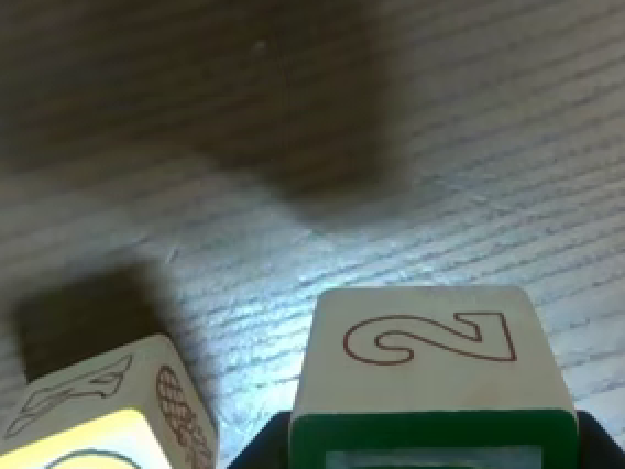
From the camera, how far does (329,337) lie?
3.52 inches

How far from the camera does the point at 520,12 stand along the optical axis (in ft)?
0.447

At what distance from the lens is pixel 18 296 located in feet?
0.486

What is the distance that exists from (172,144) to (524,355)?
84mm

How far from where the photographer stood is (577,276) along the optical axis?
0.152 metres

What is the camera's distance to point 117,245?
0.146 meters

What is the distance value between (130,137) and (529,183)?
0.262 ft

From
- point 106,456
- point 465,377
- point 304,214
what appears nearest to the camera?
point 465,377

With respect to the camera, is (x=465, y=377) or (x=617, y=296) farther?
(x=617, y=296)

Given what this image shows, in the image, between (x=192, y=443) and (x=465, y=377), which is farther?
(x=192, y=443)

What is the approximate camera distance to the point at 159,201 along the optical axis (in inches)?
5.67

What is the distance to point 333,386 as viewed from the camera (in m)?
0.079

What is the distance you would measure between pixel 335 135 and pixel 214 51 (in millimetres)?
28

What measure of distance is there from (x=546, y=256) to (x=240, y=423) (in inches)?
2.93

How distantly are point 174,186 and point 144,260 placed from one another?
0.054ft

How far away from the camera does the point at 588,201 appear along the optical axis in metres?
0.147

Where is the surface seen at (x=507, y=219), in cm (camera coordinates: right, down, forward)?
(4.1, -0.3, 14.7)

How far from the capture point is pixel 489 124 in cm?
14.2

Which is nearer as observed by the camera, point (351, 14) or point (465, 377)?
point (465, 377)

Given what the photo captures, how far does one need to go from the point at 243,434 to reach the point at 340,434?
88mm

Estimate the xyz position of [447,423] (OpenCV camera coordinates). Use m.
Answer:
(0.014, 0.019, 0.072)

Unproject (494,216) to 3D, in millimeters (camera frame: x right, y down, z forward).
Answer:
(38, -4, 147)

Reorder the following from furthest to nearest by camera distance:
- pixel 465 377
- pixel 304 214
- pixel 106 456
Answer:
1. pixel 304 214
2. pixel 106 456
3. pixel 465 377
